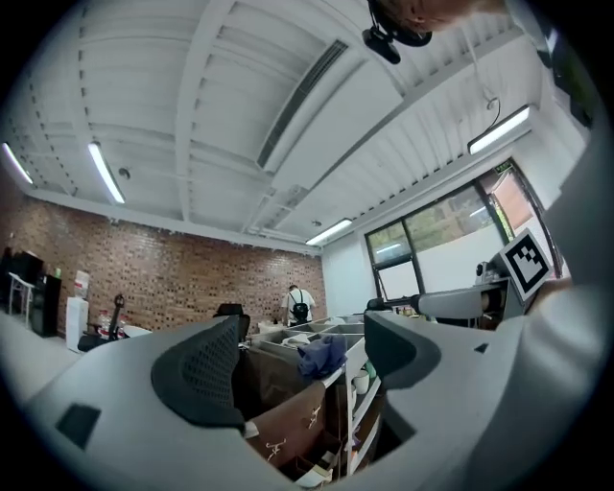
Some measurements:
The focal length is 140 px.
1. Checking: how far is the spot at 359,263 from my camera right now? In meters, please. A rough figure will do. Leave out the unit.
3.3
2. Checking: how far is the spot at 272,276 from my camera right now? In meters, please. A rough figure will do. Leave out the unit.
3.2
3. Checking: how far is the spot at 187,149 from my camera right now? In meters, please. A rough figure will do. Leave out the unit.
1.3
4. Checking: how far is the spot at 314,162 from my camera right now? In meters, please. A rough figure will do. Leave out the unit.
1.4
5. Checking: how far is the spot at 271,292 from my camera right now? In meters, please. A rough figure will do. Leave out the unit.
3.0
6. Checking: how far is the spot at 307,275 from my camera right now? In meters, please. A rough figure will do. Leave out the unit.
3.7
